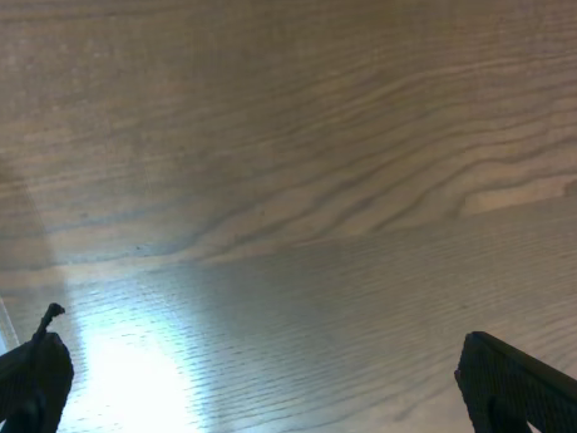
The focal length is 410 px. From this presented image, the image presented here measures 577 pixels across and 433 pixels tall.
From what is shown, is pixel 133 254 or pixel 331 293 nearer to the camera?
pixel 133 254

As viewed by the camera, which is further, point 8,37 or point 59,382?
point 8,37

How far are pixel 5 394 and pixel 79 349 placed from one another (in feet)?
0.910

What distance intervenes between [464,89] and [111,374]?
1.211 ft

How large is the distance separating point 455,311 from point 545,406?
0.323 meters

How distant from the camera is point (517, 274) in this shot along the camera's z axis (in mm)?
377

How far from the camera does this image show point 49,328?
305 millimetres

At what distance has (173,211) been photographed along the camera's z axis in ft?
1.016

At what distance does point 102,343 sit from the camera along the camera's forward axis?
314mm

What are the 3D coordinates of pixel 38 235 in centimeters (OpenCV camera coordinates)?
(-18.8, 1.4, 29.3)

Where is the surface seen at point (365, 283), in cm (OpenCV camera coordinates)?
(6.5, 5.6, 35.0)

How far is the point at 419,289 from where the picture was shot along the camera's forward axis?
0.360m

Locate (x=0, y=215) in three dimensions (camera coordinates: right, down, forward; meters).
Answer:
(-0.213, -0.001, 0.285)

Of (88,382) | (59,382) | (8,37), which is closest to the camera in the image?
(59,382)

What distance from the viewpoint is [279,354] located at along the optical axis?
34.5 cm

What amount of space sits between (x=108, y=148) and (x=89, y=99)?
0.037 m

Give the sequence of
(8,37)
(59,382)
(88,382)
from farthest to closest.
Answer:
1. (88,382)
2. (8,37)
3. (59,382)

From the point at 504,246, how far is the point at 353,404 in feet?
0.636

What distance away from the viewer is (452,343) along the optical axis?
0.376 meters

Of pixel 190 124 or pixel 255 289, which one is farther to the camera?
pixel 255 289

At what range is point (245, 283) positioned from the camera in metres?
0.329

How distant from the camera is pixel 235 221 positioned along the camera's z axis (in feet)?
1.050

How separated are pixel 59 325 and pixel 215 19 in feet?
0.861
